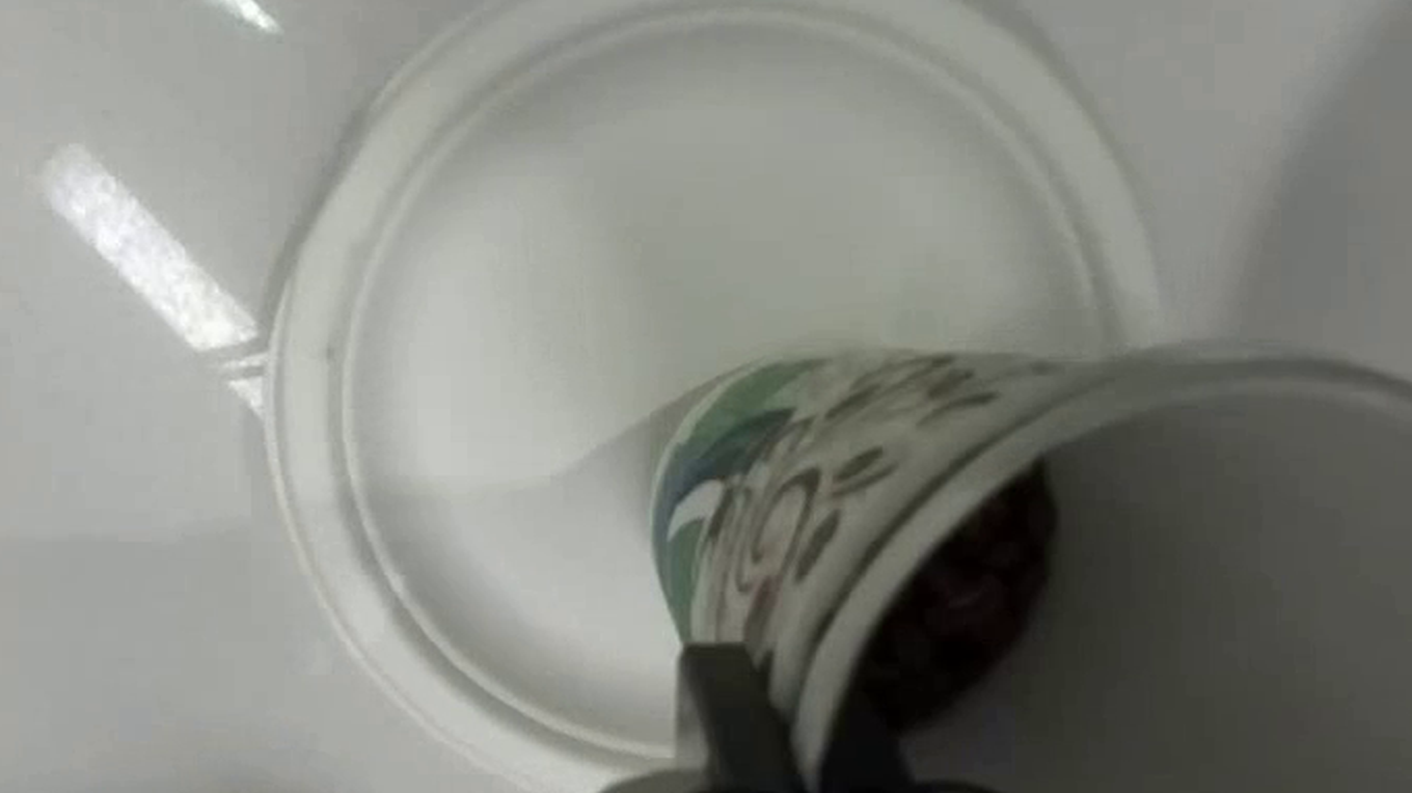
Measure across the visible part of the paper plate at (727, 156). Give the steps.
True size ≈ 15.2 cm
Edges: (321, 599), (992, 17)
Size in the image = √((992 - 321)² + (599 - 17)²) = 888 px
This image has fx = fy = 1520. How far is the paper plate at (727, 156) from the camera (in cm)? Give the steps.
Depth = focal length × true size / size in the image = 1520 × 15.2 / 888 = 26.0 cm
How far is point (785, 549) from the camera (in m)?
0.17
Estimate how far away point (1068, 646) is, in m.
0.23
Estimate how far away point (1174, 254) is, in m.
0.26
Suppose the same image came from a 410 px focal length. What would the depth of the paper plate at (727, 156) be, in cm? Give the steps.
Depth = focal length × true size / size in the image = 410 × 15.2 / 888 = 7.0 cm
